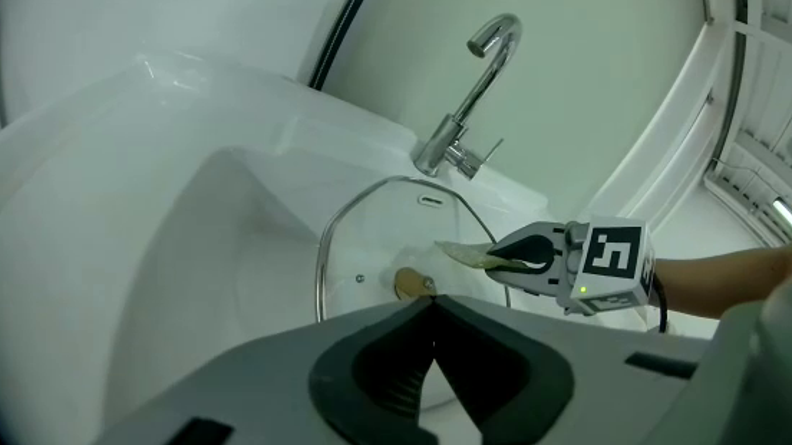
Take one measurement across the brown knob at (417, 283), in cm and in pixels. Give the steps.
Physical size ≈ 5.8 cm
Edge pixels: (393, 283), (434, 283)
Size in the image = 434 − 393 = 41 px
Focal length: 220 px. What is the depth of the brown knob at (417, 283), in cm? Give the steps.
Distance = focal length × physical size / size in the image = 220 × 5.8 / 41 = 31.1 cm
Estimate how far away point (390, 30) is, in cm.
39.7
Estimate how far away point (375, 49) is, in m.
0.41
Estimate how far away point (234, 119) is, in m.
0.22
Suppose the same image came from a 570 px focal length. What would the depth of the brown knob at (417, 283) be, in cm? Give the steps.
Distance = focal length × physical size / size in the image = 570 × 5.8 / 41 = 80.6 cm
